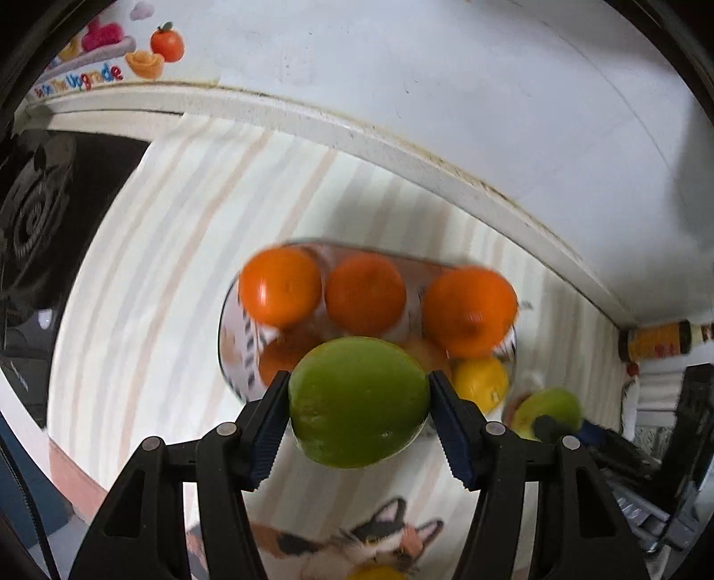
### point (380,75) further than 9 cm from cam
yes

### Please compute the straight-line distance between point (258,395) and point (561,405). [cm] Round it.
Somewhere around 23 cm.

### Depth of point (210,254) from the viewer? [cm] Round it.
Approximately 23 cm.

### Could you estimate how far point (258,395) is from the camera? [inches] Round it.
That's 8 in.

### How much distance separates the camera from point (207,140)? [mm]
It's about 244 mm away.

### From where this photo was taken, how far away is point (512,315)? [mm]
The camera is 199 mm from point (512,315).

